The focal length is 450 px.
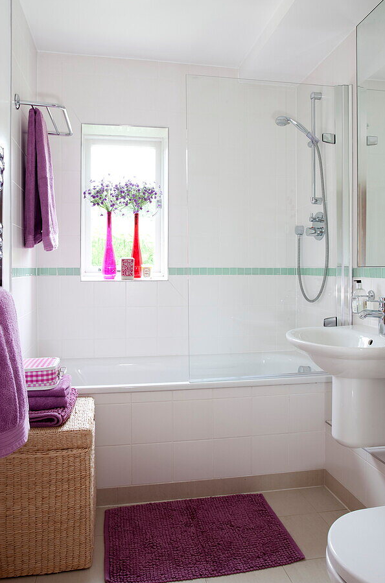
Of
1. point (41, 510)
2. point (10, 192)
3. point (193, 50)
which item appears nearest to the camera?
point (41, 510)

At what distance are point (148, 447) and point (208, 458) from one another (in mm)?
316

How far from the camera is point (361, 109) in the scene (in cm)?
222

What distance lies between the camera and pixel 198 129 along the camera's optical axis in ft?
7.60

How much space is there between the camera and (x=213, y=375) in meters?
2.32

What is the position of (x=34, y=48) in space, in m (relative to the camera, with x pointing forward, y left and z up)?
(2.83, 1.01, 1.55)

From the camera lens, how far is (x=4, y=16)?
6.74 feet

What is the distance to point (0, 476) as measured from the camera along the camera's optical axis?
5.64 ft

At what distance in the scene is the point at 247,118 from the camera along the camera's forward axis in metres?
2.31

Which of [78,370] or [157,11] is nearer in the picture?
[157,11]

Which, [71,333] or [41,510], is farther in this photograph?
[71,333]

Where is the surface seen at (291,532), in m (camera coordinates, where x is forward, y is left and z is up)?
(2.03, -0.44, -1.07)

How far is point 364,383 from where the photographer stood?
1.92 m

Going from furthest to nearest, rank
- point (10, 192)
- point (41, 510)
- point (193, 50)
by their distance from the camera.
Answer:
point (193, 50)
point (10, 192)
point (41, 510)

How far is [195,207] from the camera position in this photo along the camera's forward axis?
2.32 metres

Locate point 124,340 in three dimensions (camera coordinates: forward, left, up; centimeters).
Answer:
(311, 47, -34)

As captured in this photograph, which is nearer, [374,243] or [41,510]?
[41,510]

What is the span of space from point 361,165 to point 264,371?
1.16 meters

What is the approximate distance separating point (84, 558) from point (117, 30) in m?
2.75

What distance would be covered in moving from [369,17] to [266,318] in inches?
61.0

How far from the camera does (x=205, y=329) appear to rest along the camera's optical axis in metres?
2.36

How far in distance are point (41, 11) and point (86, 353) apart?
208 centimetres

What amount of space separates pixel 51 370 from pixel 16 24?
1.82m
